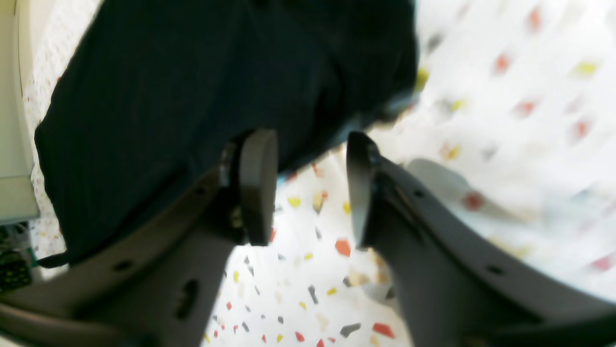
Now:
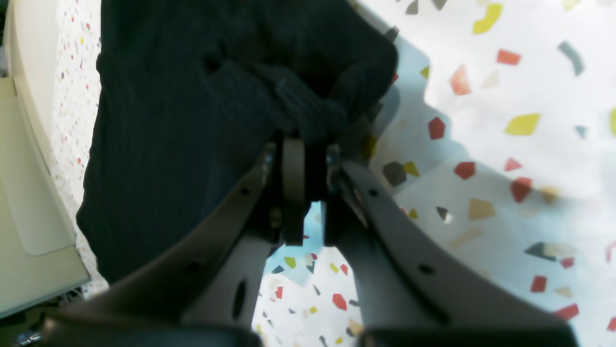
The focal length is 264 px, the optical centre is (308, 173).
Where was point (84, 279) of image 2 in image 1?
[33, 215]
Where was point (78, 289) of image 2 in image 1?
[25, 224]
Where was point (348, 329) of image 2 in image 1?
[344, 280]
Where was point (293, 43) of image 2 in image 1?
out of view
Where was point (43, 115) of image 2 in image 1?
[29, 27]
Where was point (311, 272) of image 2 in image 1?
[315, 214]
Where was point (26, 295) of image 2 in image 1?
out of view
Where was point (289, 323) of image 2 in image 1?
[274, 272]
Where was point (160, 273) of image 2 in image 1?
on the gripper
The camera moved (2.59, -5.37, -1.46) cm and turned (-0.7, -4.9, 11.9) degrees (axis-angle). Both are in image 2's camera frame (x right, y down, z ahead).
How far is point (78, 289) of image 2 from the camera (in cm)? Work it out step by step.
Same point in image 1: (25, 224)
Lens distortion: too large to triangulate
Depth ≈ 67.1 cm
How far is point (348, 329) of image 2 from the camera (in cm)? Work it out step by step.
Same point in image 1: (344, 280)
Lens distortion: small
With the camera's turn undone = (344, 280) rotated by (0.7, 4.9, -11.9) degrees = (388, 266)
Disparity in y = 266 - 329 = -63 px
Pixels from centre = 266 - 173 = 93 px
Depth = (focal length · move down - pixels from centre · move ahead) / disparity = (264 · (-5.37) - 93 · (-1.46)) / (-63) = (-1417.68 - (-135.78)) / (-63) = -1281.9 / (-63) = 20.3 cm
